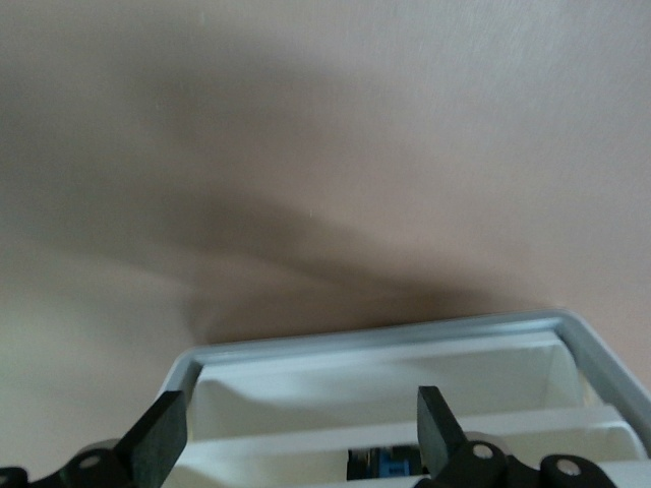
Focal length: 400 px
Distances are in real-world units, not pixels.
the spot at (339, 243) / the spot at (419, 302) distance:
72 millimetres
nearer the camera, the spot at (122, 417) or the spot at (26, 161):
the spot at (26, 161)
nearer to lens (the spot at (507, 440) / the spot at (339, 243)):
the spot at (507, 440)
front-most of the spot at (328, 158), the spot at (419, 302):
the spot at (328, 158)
the spot at (158, 284) camera distance:
274 millimetres
